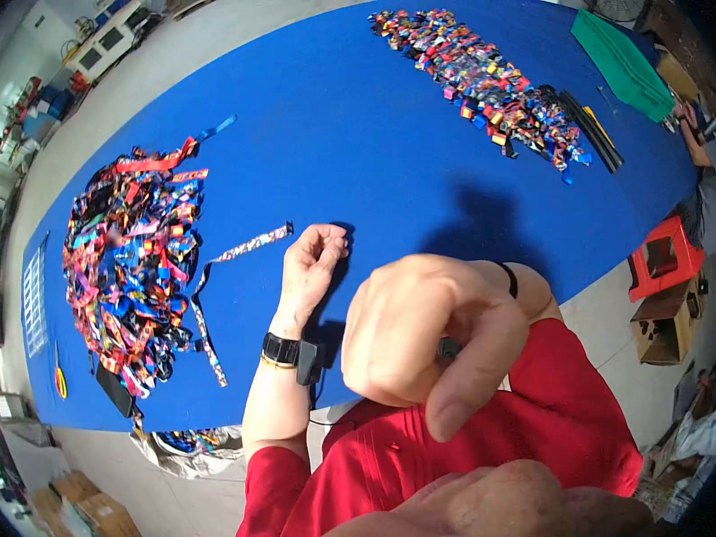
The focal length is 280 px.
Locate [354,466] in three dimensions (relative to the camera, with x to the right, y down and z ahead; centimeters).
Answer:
(-0.1, 21.3, 24.1)

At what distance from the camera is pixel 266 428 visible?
338 millimetres

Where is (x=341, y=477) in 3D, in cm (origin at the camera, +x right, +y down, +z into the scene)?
(-1.4, 22.1, 22.9)

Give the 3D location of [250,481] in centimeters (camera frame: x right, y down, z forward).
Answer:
(-13.7, 28.5, 26.3)

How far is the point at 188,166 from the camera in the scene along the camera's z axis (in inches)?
20.47

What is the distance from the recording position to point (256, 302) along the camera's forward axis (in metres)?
0.437

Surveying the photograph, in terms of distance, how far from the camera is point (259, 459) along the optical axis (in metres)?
0.297

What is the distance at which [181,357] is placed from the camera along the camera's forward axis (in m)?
0.428

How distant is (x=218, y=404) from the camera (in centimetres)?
41.6

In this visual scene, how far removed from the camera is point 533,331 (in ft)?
0.874

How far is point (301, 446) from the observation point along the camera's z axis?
1.177ft

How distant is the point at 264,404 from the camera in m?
0.348

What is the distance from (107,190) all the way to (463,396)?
31.36 inches
